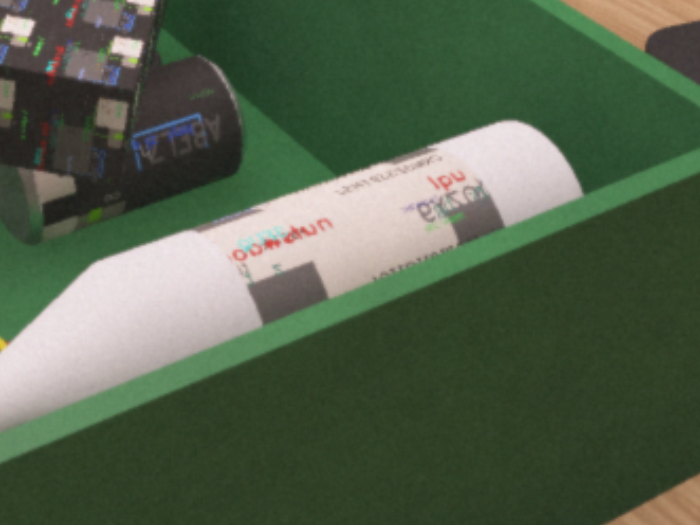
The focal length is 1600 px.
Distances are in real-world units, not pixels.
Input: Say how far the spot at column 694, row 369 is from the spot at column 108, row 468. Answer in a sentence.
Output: Going straight from the spot at column 694, row 369 to the spot at column 108, row 468 covers 10.6 inches.
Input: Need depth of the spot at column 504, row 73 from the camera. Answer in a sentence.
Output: In camera coordinates, the spot at column 504, row 73 has a depth of 27.4 inches.
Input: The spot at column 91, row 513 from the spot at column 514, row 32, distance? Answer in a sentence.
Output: The distance separating the spot at column 91, row 513 and the spot at column 514, row 32 is roughly 12.1 inches.
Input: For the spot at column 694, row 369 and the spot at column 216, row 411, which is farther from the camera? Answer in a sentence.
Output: For the spot at column 694, row 369 versus the spot at column 216, row 411, the deeper object is the spot at column 694, row 369.
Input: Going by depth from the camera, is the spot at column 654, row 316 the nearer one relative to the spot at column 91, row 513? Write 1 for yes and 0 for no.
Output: 0
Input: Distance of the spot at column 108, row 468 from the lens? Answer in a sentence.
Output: In camera coordinates, the spot at column 108, row 468 has a depth of 18.4 inches.
